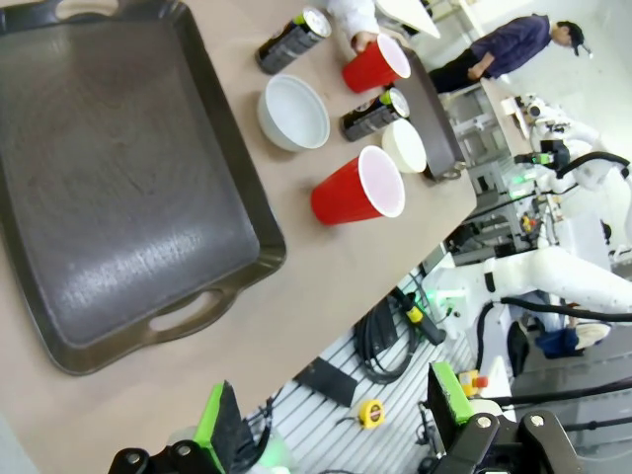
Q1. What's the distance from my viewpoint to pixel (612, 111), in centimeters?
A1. roughly 328.2cm

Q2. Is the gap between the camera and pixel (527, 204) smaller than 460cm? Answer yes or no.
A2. yes

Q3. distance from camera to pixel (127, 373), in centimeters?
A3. roughly 27.9cm

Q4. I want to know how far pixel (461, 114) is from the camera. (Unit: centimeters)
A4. roughly 232.0cm

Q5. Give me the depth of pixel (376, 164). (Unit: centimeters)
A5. roughly 48.1cm

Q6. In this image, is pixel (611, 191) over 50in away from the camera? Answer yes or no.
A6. yes

